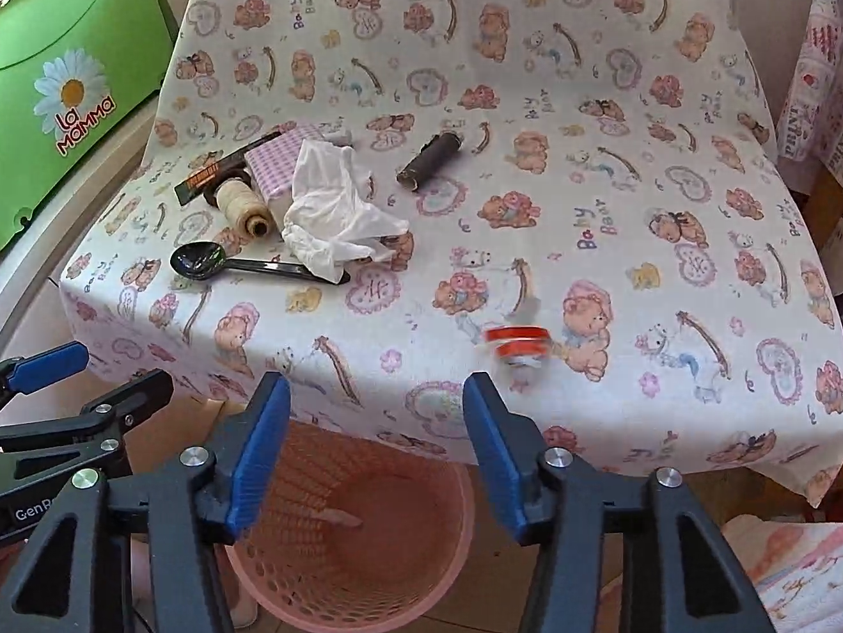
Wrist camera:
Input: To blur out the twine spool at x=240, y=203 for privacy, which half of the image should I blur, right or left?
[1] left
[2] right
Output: [1] left
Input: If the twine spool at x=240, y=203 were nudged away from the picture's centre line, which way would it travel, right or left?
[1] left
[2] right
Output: [1] left
